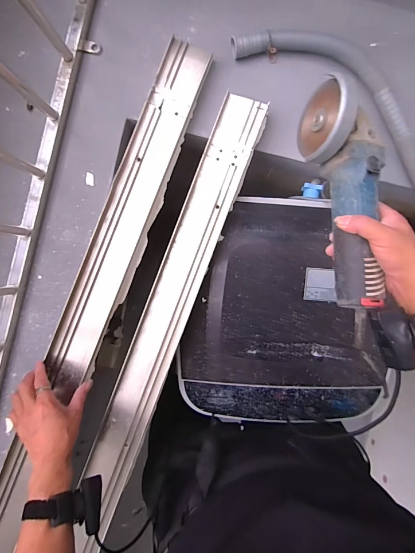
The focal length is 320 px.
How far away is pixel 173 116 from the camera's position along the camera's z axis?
556 millimetres

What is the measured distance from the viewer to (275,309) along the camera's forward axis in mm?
604

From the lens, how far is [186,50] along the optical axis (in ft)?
1.810

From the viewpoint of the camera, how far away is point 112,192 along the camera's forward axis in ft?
1.804

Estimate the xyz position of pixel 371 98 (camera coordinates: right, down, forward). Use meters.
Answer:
(0.296, -0.325, 0.582)

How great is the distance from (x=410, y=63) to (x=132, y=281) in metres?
0.721

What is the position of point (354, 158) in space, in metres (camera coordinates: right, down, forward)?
(0.182, -0.148, 0.402)

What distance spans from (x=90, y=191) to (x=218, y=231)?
24.4 centimetres

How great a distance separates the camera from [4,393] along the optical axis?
588 millimetres

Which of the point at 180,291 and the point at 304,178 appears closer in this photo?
the point at 180,291

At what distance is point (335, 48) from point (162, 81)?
306 millimetres

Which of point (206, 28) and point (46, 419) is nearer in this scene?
point (46, 419)

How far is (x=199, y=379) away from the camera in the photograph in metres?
0.638

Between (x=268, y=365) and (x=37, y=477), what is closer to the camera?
(x=37, y=477)

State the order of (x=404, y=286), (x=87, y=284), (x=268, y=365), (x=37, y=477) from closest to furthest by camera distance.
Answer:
(x=404, y=286)
(x=37, y=477)
(x=87, y=284)
(x=268, y=365)

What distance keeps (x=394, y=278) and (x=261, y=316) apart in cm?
26.1

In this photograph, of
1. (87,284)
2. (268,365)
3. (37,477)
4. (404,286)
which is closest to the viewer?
(404,286)

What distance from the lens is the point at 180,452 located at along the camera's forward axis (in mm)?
615

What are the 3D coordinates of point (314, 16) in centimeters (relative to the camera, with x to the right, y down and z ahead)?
(20.1, -49.0, 59.3)

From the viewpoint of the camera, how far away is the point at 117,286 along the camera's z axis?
1.850ft

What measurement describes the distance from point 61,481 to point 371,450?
129.0cm

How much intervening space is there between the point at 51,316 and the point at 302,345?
484mm

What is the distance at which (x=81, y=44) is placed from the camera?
1.792 feet
